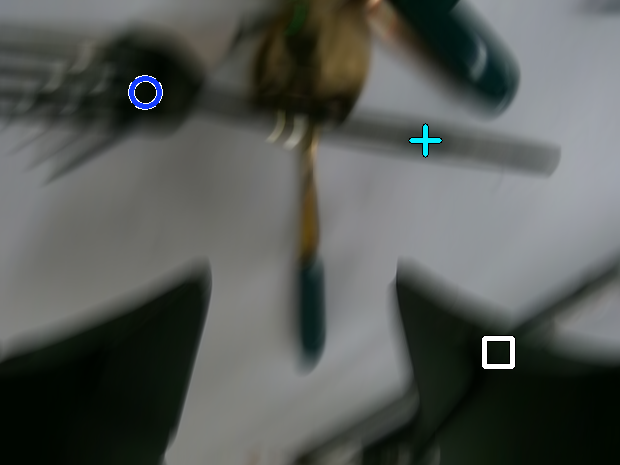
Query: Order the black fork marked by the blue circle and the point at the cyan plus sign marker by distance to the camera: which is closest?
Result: black fork marked by the blue circle
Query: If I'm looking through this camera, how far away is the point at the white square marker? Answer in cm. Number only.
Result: 6.9
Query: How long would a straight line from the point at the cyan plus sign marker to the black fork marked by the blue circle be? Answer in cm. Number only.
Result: 10.4
